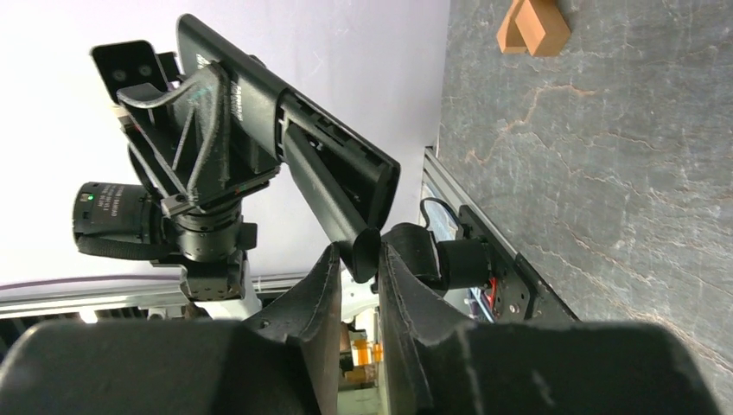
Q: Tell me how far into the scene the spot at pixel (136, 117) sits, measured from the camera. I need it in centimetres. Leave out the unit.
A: 23.5
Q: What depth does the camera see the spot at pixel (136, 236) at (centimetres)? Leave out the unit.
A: 28.8
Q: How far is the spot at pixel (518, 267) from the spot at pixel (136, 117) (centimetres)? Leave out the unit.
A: 38.2
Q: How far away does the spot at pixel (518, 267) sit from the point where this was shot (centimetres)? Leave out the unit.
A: 41.2
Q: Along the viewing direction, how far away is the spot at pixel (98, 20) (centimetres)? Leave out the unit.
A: 55.3
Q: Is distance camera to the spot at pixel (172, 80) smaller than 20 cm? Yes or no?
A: No
